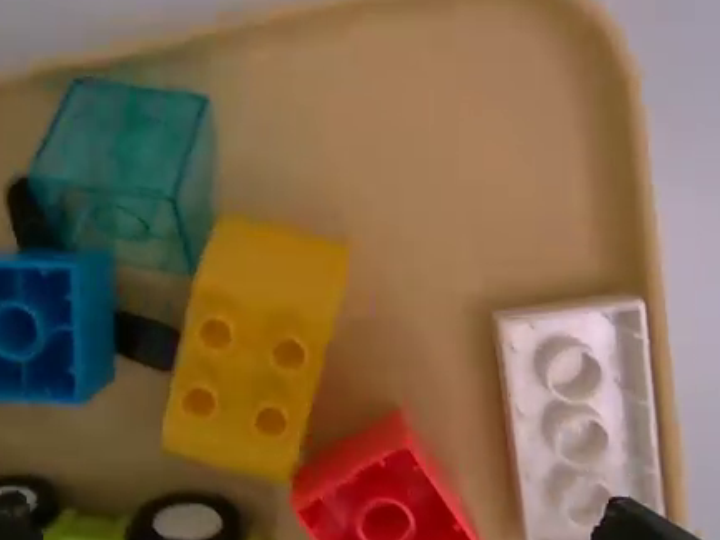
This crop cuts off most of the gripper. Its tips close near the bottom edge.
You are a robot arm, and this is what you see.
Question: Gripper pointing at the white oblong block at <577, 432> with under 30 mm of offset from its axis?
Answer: No

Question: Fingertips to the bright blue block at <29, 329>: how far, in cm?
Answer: Close to 8.6 cm.

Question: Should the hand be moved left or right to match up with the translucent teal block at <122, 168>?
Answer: Confirmed: left.

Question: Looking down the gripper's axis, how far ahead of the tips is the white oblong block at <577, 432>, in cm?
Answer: Estimated 5.2 cm.

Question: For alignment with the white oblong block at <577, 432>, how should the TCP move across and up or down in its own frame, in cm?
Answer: The alignment correction needed for the white oblong block at <577, 432> in gripper coordinates is 6.2 cm to the right and 2.3 cm down.

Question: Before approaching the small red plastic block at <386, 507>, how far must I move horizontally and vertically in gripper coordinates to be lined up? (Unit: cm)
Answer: It's 1.7 cm to the right and 3.6 cm down in the gripper's frame.

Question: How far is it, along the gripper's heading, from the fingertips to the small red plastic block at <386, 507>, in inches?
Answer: 1.7 in ahead.

